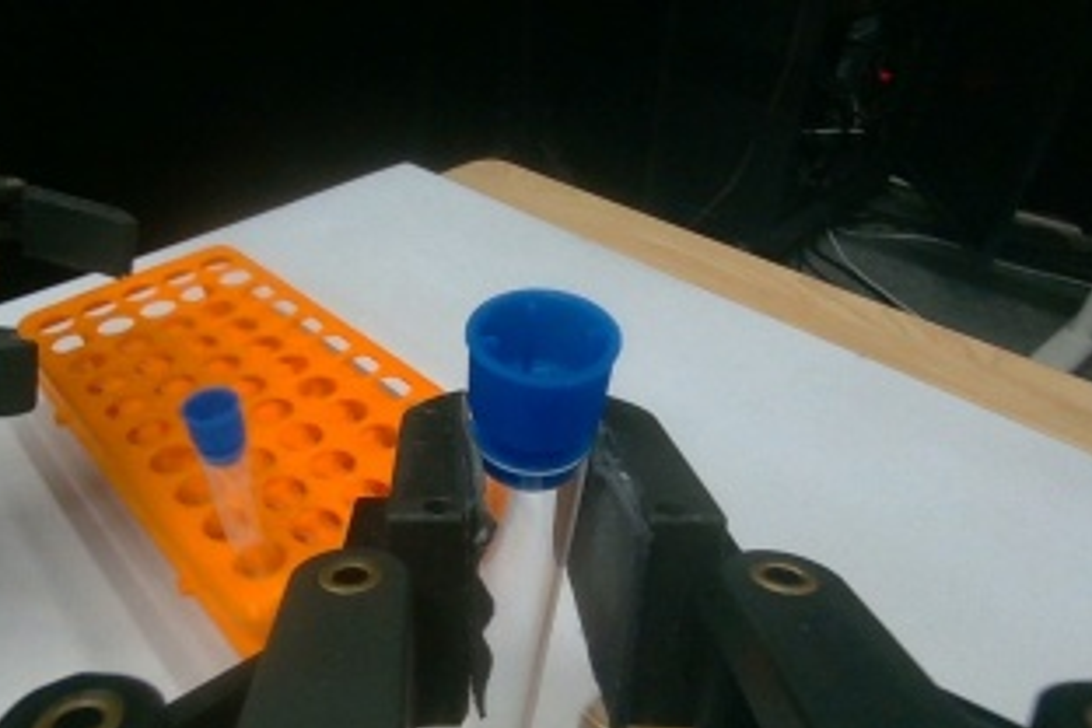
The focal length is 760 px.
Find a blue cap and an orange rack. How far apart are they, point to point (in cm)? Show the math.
Blue cap: at (544, 337), depth ≈ 7.7 cm
Orange rack: at (197, 323), depth ≈ 37.3 cm
Offset in the image plane ≈ 13.7 cm
Depth offset = 37.3 − 7.7 = 29.6 cm
Total distance = √(offset in the image plane² + depth offset²) = √(13.7² + 29.6²) = 32.6 cm
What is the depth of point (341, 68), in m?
1.32
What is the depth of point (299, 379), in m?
0.33
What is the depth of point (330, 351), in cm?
35.1
